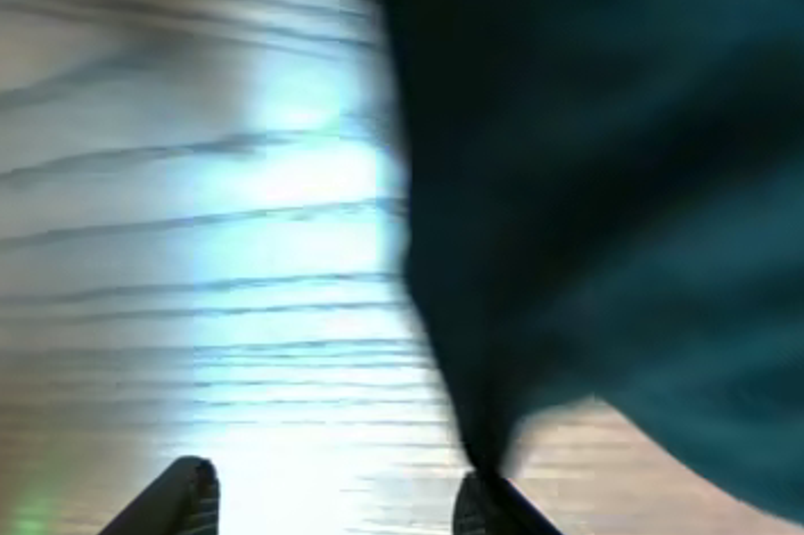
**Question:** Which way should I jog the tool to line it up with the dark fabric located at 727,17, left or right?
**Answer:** right

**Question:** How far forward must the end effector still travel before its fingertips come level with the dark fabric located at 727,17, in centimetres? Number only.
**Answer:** 3.6

